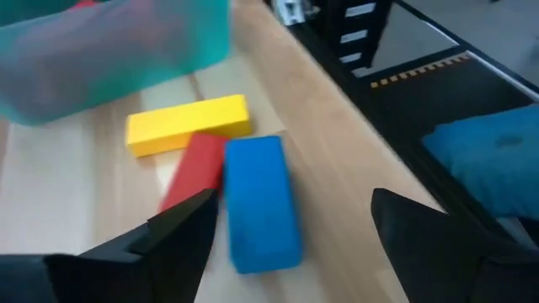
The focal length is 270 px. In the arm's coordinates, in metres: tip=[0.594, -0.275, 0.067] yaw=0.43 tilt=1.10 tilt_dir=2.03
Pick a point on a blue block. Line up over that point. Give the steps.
Blue block: pixel (262, 202)
Going straight down, the gripper lands at: (296, 216)
Error right in the picture ≈ -0.015 m
Error up in the picture ≈ 0.007 m
Picture right, in the arm's axes = (cos(yaw), sin(yaw)) = (cos(0.43), sin(0.43)) = (0.909, 0.417)
Picture up, in the arm's axes = (-sin(yaw), cos(yaw)) = (-0.417, 0.909)
Move = error right × picture right + error up × picture up = -0.015 × (0.909, 0.417) + 0.007 × (-0.417, 0.909) = (-0.017, 0.000) m
Target = tip + move = (0.594, -0.275) + (-0.017, 0.000) = (0.577, -0.275) m
Length of the move = √((-0.017)² + 0.000²) = 0.017 m
Lined up before the move (within 0.02 m)? 0.017 < 0.02, so yes
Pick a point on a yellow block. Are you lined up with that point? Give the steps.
Yellow block: pixel (189, 124)
Going straight down, the gripper lands at: (296, 216)
Error right in the picture ≈ -0.063 m
Error up in the picture ≈ 0.067 m
Picture right, in the arm's axes = (cos(yaw), sin(yaw)) = (cos(0.43), sin(0.43)) = (0.909, 0.417)
Picture up, in the arm's axes = (-sin(yaw), cos(yaw)) = (-0.417, 0.909)
Move = error right × picture right + error up × picture up = -0.063 × (0.909, 0.417) + 0.067 × (-0.417, 0.909) = (-0.085, 0.035) m
Target = tip + move = (0.594, -0.275) + (-0.085, 0.035) = (0.509, -0.240) m
Length of the move = √((-0.085)² + 0.035²) = 0.092 m
Lined up (within 0.02 m)? 0.092 ≥ 0.02, so no
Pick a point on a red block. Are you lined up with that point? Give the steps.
Red block: pixel (193, 172)
Going straight down, the gripper lands at: (296, 216)
Error right in the picture ≈ -0.055 m
Error up in the picture ≈ 0.034 m
Picture right, in the arm's axes = (cos(yaw), sin(yaw)) = (cos(0.43), sin(0.43)) = (0.909, 0.417)
Picture up, in the arm's axes = (-sin(yaw), cos(yaw)) = (-0.417, 0.909)
Move = error right × picture right + error up × picture up = -0.055 × (0.909, 0.417) + 0.034 × (-0.417, 0.909) = (-0.064, 0.008) m
Target = tip + move = (0.594, -0.275) + (-0.064, 0.008) = (0.530, -0.267) m
Length of the move = √((-0.064)² + 0.008²) = 0.064 m
Lined up (within 0.02 m)? 0.064 ≥ 0.02, so no
